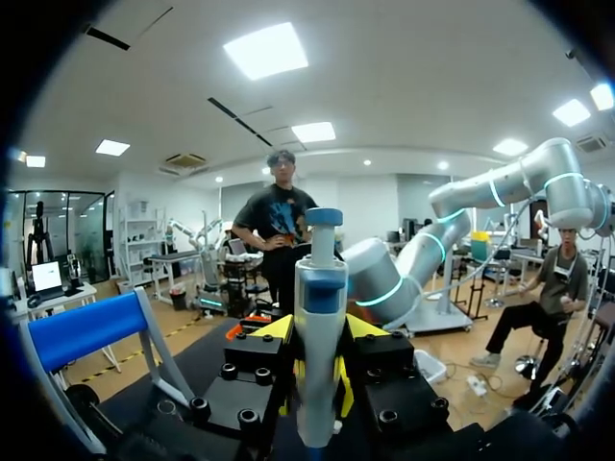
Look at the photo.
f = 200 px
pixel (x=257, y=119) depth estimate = 92 in.
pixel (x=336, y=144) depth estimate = 135 in.
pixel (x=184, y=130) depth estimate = 86 in.
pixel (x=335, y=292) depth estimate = 3 in.
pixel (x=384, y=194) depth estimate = 199 in.
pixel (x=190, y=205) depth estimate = 192 in.
